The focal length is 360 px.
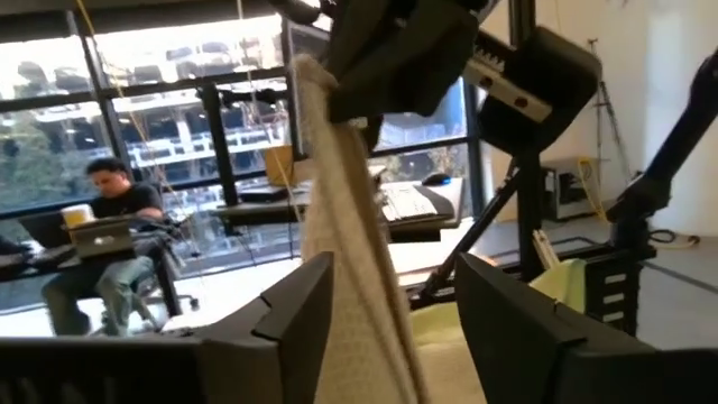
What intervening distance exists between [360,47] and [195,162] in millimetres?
3182

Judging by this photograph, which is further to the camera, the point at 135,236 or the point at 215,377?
the point at 135,236

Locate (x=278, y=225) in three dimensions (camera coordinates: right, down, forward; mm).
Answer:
(-255, 59, 1110)

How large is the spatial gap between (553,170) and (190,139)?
311.3 cm

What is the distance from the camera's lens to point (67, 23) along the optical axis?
8.765ft

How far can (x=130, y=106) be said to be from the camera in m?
2.859

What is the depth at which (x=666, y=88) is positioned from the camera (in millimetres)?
2806

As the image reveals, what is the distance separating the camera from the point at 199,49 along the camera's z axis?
2.844 m

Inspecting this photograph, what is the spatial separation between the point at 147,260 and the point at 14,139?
1.700 metres

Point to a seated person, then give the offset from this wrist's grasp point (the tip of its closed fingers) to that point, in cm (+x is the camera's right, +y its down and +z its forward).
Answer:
[126, 203], offset (-154.8, -3.1, 223.5)

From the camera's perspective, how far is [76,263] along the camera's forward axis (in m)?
1.616

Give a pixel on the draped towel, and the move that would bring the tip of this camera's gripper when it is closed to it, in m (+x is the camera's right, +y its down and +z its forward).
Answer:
(353,279), offset (-0.013, 0.010, 0.033)

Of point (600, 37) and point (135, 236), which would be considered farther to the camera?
point (600, 37)

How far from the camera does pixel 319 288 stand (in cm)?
8.0

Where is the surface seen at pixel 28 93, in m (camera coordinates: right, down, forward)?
(-2.532, -0.849, 2.727)

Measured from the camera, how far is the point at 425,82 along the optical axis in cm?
18.6

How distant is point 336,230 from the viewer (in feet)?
0.469

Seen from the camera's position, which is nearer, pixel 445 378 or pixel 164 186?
pixel 445 378

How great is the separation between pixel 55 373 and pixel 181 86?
3.325 meters
